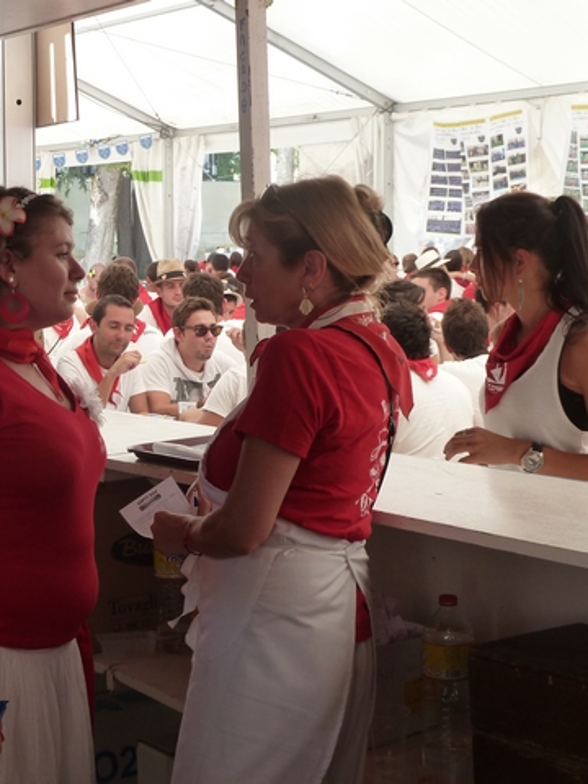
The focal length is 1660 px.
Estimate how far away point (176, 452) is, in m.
3.537
